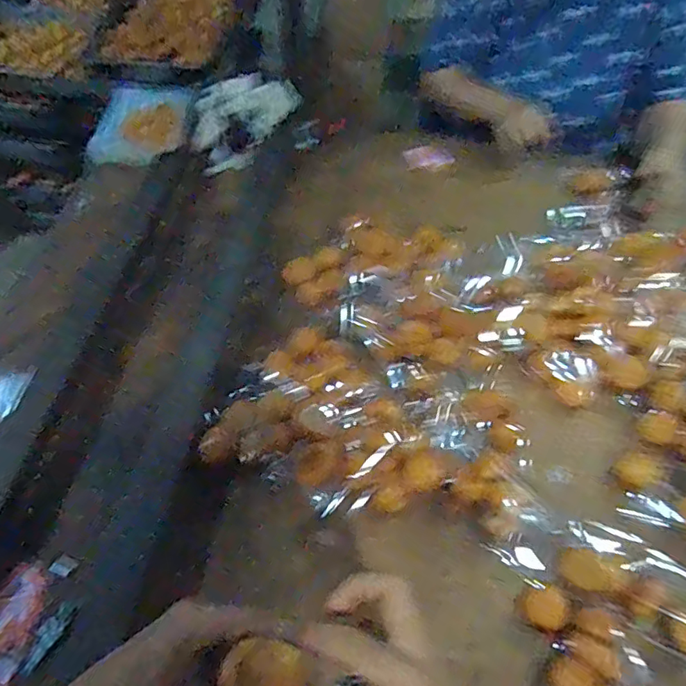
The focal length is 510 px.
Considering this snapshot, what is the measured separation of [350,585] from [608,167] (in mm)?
978

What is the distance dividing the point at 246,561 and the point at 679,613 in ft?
1.671

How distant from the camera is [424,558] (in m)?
0.634

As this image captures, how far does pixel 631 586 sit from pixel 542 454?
0.602ft

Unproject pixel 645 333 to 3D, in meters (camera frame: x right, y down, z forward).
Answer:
(0.445, -0.015, 0.755)

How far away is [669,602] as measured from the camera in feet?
1.975

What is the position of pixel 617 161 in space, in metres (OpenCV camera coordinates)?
(0.534, -0.354, 0.999)

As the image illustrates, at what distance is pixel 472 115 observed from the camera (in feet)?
3.452

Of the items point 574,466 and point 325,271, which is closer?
point 574,466

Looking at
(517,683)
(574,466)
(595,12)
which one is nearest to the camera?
(517,683)

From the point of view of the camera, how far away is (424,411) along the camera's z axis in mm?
712

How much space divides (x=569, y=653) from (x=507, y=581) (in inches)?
3.64

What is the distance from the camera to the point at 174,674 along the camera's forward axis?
0.366 metres

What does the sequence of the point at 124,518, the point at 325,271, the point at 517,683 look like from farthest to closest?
the point at 325,271 > the point at 124,518 > the point at 517,683

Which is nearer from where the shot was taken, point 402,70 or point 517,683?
point 517,683

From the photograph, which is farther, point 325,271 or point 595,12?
point 595,12

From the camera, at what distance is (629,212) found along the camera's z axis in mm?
984

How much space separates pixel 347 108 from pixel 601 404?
0.749 m

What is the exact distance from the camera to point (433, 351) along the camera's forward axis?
29.59 inches

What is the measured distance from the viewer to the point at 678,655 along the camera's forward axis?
0.576 m

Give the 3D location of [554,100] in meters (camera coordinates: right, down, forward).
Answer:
(0.453, -0.520, 1.101)

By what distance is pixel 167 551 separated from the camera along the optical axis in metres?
0.633

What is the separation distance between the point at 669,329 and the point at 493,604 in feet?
1.515
